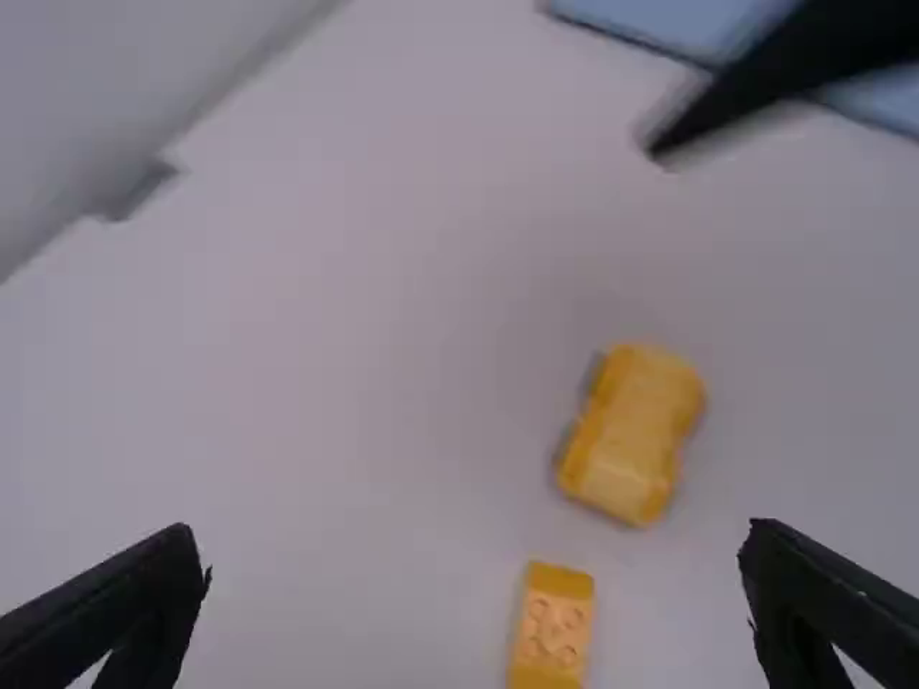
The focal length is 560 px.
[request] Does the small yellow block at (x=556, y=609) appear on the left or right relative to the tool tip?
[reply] Relative to the end effector, the small yellow block at (x=556, y=609) falls on the right.
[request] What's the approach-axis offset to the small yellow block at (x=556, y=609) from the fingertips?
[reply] The small yellow block at (x=556, y=609) lies ahead of the gripper tips, along the gripper axis, by 0.111 metres.
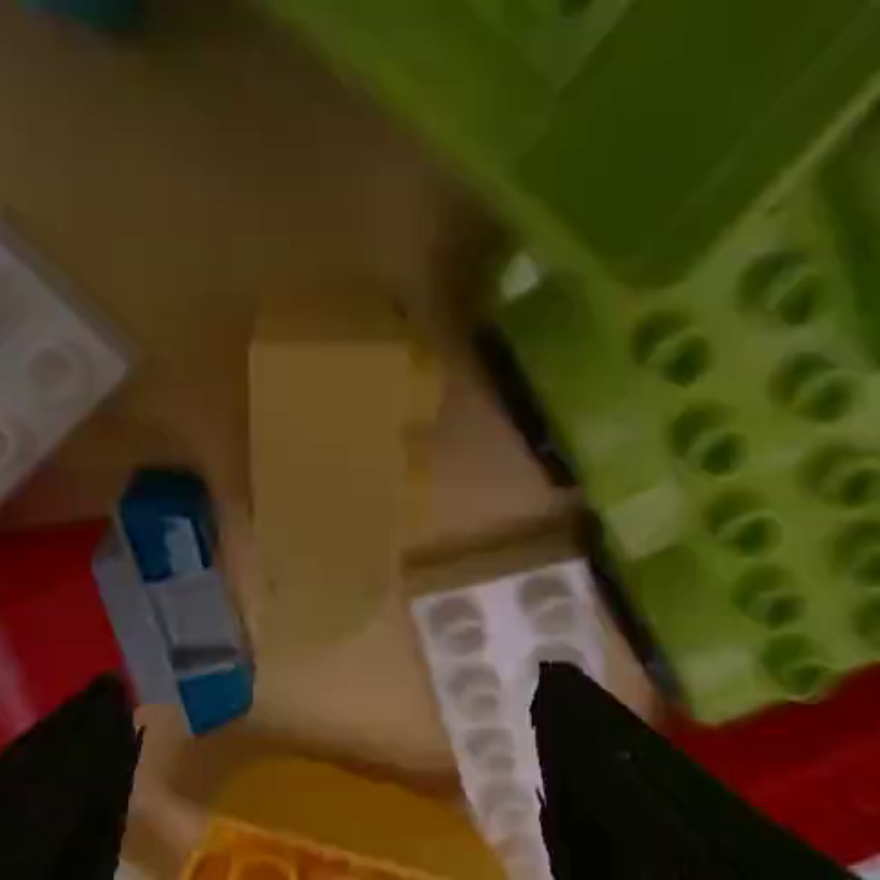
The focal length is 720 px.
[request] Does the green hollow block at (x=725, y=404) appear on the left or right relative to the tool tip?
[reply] Relative to the end effector, the green hollow block at (x=725, y=404) falls on the right.
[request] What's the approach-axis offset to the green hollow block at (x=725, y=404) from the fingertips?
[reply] The green hollow block at (x=725, y=404) lies ahead of the gripper tips, along the gripper axis, by 0.021 metres.
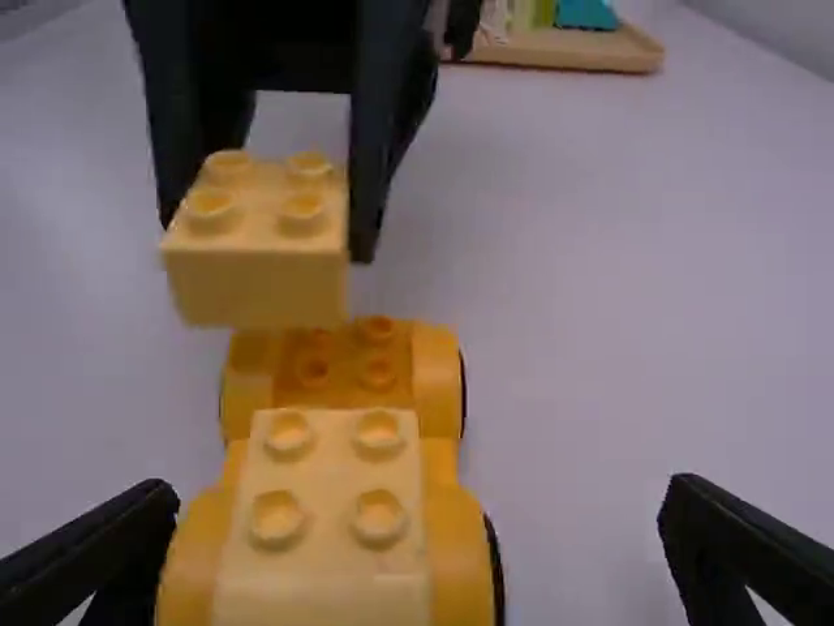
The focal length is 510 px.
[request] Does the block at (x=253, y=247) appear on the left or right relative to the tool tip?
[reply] Relative to the end effector, the block at (x=253, y=247) falls on the left.
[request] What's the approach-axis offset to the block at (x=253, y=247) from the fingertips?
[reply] The block at (x=253, y=247) lies ahead of the gripper tips, along the gripper axis, by 0.016 metres.
